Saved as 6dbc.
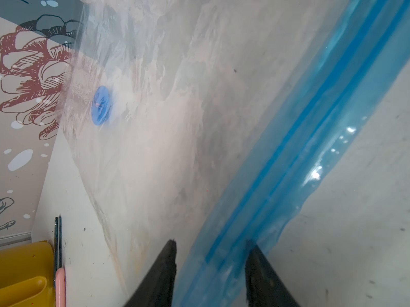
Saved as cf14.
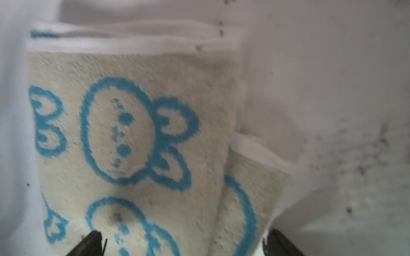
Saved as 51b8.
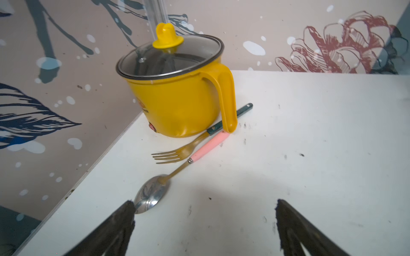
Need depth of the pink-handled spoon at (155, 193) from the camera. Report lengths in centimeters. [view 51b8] 20.1 cm
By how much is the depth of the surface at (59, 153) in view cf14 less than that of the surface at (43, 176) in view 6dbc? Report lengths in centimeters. 38.1 cm
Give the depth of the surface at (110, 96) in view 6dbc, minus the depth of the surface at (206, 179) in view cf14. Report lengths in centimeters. 16.1 cm
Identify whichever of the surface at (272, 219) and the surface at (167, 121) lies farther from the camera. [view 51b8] the surface at (167, 121)
